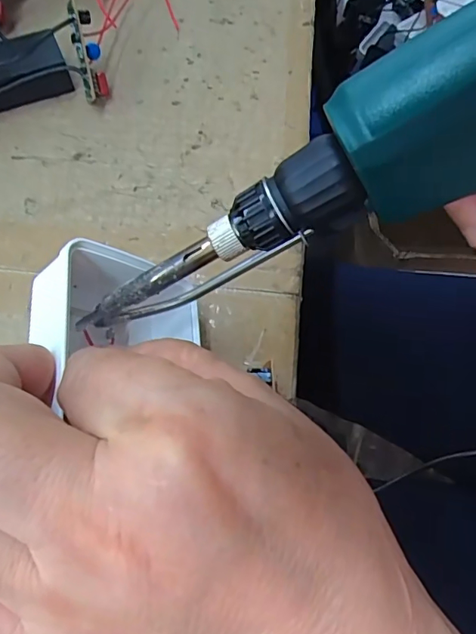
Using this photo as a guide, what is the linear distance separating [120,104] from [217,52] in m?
0.063

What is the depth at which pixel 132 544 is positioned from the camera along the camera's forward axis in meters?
0.091

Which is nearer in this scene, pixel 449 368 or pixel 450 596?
pixel 450 596

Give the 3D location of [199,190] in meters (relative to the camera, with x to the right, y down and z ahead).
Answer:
(-0.018, -0.059, 0.227)

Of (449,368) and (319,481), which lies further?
(449,368)

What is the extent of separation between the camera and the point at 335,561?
0.358ft

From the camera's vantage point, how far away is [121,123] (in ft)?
0.810

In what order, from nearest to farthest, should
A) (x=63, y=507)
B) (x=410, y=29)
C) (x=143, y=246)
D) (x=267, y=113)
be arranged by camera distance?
(x=63, y=507) < (x=143, y=246) < (x=267, y=113) < (x=410, y=29)

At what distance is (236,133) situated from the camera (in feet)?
0.790

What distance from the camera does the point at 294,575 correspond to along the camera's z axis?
10.4 cm

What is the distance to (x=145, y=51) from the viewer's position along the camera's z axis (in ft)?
0.878

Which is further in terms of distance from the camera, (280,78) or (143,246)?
(280,78)

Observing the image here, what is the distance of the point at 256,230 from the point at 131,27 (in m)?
0.203

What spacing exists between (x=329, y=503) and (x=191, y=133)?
0.628 ft

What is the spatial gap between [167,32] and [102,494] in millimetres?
266

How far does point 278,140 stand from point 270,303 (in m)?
0.090

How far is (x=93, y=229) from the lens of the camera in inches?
8.61

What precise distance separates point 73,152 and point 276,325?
0.134 m

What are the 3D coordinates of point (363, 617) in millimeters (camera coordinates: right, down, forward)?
(28, 67, 111)

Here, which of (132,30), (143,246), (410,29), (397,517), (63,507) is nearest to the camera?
(63,507)

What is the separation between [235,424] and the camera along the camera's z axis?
100 mm

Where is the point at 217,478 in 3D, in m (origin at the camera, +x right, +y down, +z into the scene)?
(-0.004, 0.031, 0.095)

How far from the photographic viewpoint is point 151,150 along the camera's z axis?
0.238m
